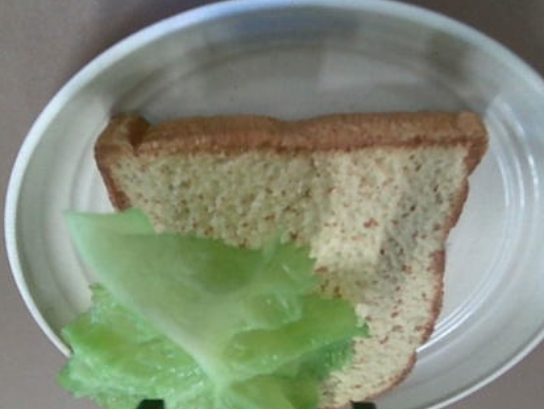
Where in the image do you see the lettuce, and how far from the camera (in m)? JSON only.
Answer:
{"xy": [199, 319], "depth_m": 0.157}

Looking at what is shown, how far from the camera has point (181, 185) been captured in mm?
159

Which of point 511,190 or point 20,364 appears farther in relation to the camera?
point 20,364

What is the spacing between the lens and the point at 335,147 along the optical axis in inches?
6.07

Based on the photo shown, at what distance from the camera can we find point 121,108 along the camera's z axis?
0.153 meters

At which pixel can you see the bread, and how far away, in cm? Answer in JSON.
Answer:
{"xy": [318, 201], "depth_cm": 16.5}

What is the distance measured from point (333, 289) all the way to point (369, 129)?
0.207 feet

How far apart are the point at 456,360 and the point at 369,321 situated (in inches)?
2.26

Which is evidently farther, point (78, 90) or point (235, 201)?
point (235, 201)

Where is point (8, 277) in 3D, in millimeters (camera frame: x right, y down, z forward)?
(-111, 31, 217)

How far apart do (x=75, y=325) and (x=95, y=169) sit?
53 mm

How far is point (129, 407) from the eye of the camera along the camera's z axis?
0.179 m

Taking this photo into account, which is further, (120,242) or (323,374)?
(323,374)

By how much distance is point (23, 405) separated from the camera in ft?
0.900

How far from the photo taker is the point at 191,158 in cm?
15.5

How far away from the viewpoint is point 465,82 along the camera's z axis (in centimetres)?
14.7

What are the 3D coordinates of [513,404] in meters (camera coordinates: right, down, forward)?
(0.134, 0.111, 0.270)

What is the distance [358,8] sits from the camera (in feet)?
0.411
